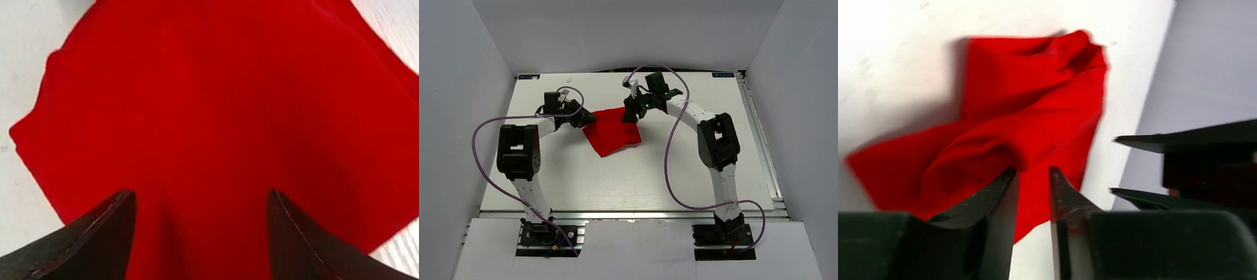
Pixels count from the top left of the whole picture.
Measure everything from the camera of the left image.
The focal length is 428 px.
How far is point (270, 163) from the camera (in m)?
0.19
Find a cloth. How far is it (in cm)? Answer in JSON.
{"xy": [240, 105], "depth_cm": 19.0}
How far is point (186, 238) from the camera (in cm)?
19.9
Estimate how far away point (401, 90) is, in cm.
16.9
